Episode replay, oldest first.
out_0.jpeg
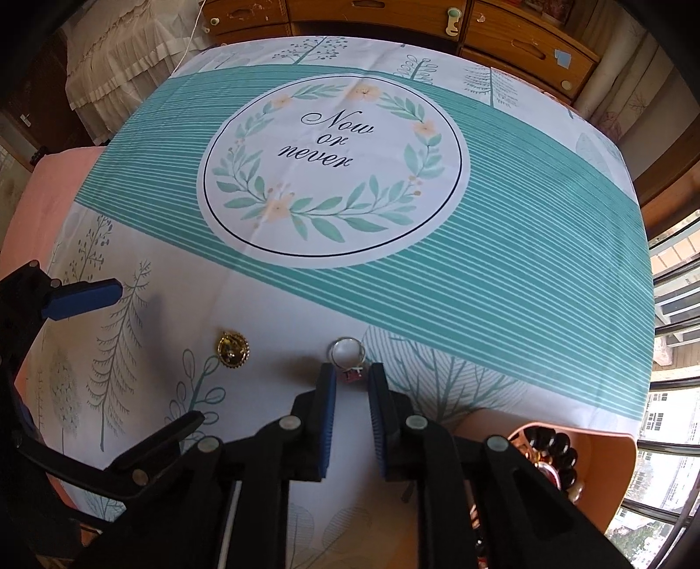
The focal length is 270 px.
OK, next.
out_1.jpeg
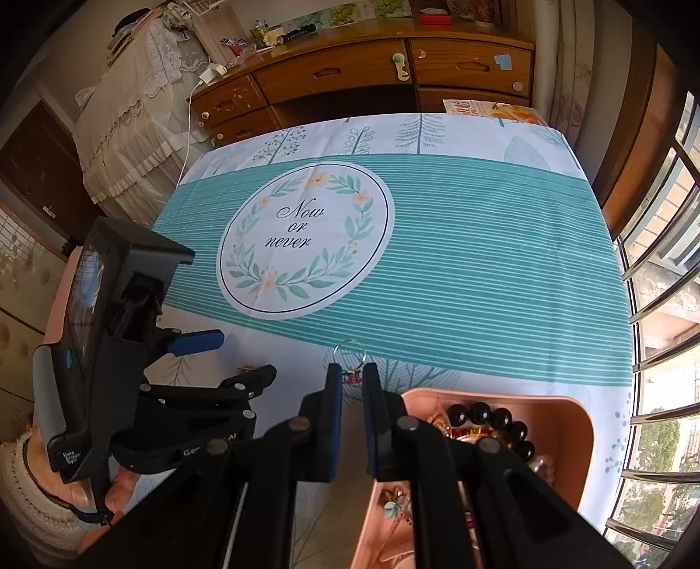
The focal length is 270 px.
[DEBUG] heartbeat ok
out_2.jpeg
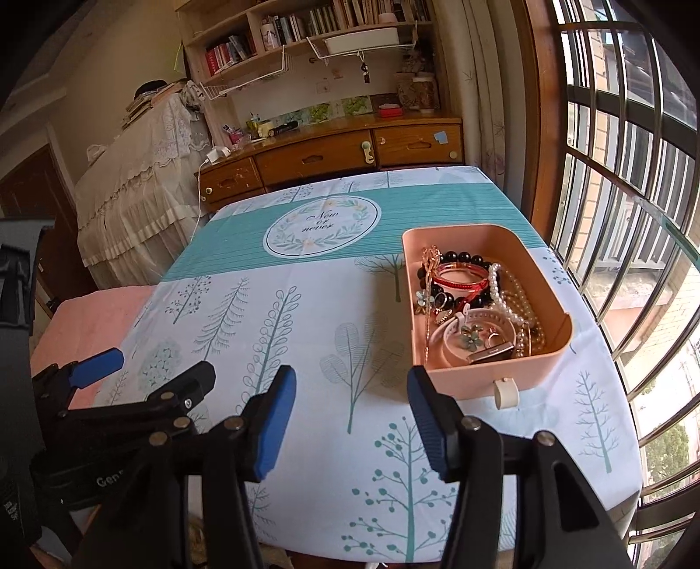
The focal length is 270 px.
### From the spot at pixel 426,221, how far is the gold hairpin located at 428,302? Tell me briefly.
About 18.4 cm apart.

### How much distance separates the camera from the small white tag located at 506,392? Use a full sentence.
The small white tag located at 506,392 sits about 15.1 cm away.

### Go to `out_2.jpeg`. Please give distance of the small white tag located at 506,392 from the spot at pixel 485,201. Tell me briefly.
Close to 35.6 cm.

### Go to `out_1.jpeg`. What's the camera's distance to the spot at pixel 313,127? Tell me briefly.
It's roughly 35.2 cm from the lens.

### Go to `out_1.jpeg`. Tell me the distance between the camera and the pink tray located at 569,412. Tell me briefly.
Its depth is about 11.1 cm.

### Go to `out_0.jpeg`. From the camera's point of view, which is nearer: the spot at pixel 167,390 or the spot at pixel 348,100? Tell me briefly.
the spot at pixel 167,390

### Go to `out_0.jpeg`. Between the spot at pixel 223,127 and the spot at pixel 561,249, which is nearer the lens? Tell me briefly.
Pretty sure it's the spot at pixel 561,249.

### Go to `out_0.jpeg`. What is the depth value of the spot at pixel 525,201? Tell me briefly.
It's roughly 15.0 cm from the lens.

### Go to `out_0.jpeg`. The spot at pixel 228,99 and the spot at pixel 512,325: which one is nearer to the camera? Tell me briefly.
The spot at pixel 512,325 is nearer the lens.

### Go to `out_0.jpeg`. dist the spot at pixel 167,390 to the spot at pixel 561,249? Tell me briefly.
About 27.6 cm, straight-line.

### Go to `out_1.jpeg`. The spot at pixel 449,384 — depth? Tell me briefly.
Maybe 17.1 cm.

